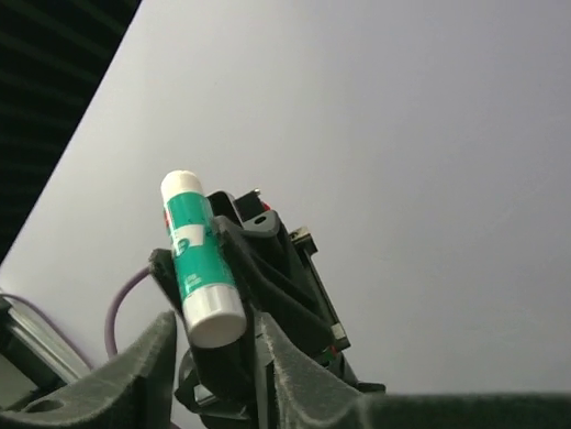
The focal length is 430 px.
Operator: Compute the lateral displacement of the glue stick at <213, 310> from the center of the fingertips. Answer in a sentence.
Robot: The sideways correction needed to align the end effector with the glue stick at <213, 310> is 1 mm to the left.
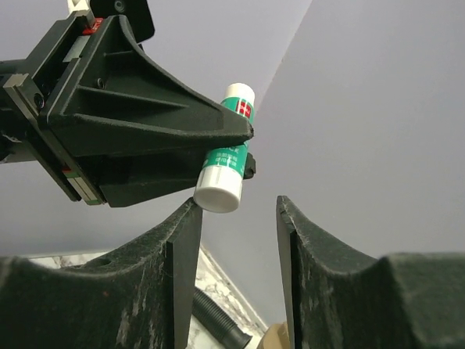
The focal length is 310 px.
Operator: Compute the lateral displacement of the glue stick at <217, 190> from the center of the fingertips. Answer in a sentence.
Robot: The sideways correction needed to align the end effector with the glue stick at <217, 190> is 8 mm to the left.
